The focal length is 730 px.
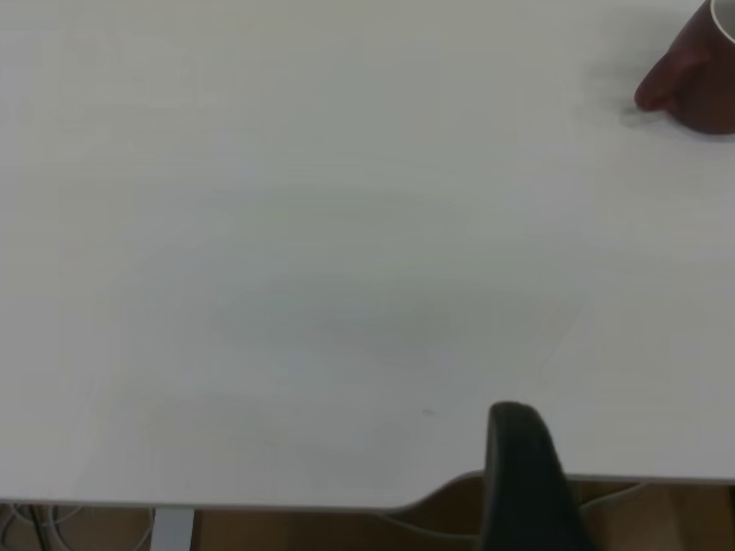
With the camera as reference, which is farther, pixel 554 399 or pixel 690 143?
pixel 690 143

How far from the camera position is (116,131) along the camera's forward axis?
1.849 feet

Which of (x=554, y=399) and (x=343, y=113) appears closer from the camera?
(x=554, y=399)

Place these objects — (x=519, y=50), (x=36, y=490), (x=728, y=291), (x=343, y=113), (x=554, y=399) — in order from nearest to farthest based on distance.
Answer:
(x=36, y=490) < (x=554, y=399) < (x=728, y=291) < (x=343, y=113) < (x=519, y=50)

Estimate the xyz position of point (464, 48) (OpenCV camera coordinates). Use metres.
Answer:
(0.082, -0.192, 0.624)

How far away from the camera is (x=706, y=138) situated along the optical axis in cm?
59.7

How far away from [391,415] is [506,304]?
11.6 cm

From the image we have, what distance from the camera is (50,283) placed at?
19.83 inches

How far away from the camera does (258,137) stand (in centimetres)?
57.0

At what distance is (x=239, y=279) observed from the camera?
1.686ft

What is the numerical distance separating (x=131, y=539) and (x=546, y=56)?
96.7cm

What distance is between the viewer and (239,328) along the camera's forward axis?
49.7 cm

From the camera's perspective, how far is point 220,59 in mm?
601

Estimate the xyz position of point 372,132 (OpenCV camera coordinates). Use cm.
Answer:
(0.4, -11.3, 57.9)

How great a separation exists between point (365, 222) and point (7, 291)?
248mm

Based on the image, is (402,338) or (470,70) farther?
(470,70)

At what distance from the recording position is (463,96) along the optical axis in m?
0.601

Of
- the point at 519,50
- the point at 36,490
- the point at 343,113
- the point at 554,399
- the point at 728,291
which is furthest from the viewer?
the point at 519,50

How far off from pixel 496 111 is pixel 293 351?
0.261 m

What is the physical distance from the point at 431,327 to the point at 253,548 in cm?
77.7

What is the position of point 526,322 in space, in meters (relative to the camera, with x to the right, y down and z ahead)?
(0.111, 0.033, 0.512)

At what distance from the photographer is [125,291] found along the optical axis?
0.504 meters

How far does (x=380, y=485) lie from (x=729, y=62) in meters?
0.387
